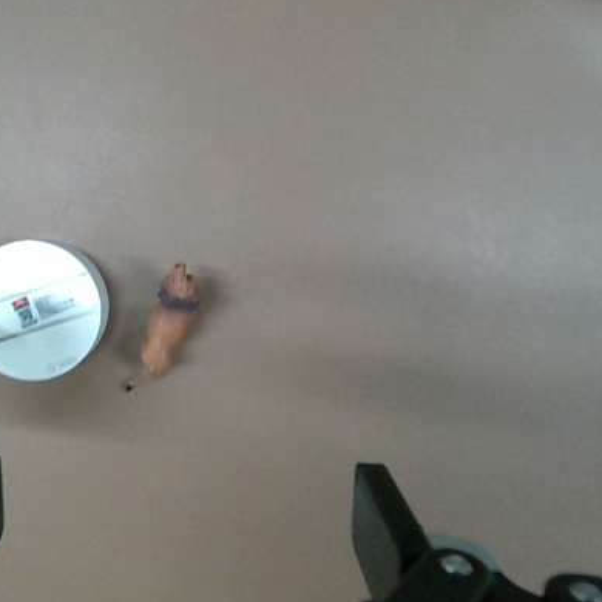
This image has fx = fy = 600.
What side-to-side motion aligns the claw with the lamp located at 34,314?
5.7 in to the left

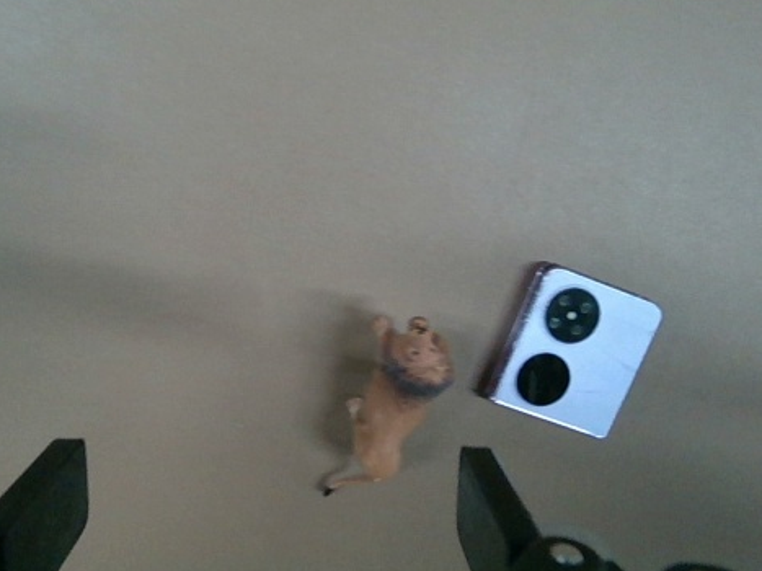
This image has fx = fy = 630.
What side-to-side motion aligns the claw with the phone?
6.1 in to the right

